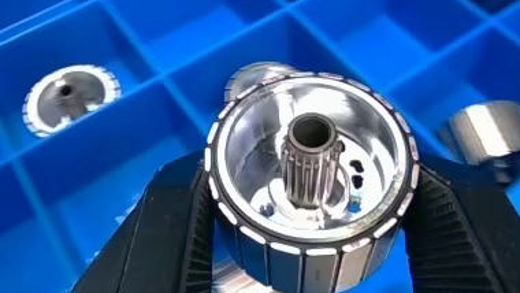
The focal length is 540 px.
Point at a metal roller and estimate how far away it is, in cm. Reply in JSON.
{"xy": [308, 166], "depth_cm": 8.6}
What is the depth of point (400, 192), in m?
0.084
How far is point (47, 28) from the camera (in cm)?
19.8
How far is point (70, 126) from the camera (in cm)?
17.4
